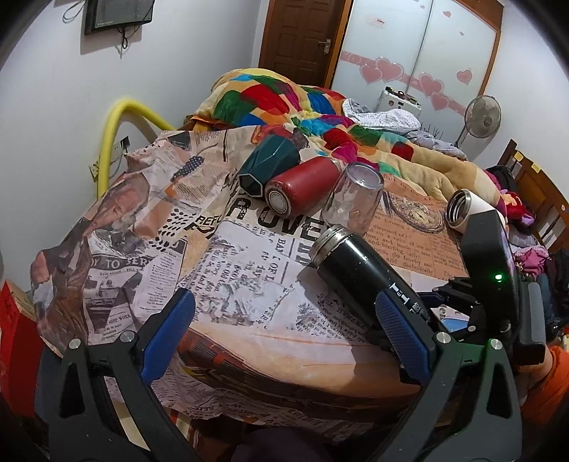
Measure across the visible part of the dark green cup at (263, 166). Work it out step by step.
Physical size ≈ 10.5 cm
Opposite edges: (240, 187), (292, 141)
Apparent size = √((292 − 240)² + (187 − 141)²) = 69 px
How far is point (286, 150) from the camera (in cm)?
30.9
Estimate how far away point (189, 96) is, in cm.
139.5
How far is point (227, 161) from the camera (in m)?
0.579
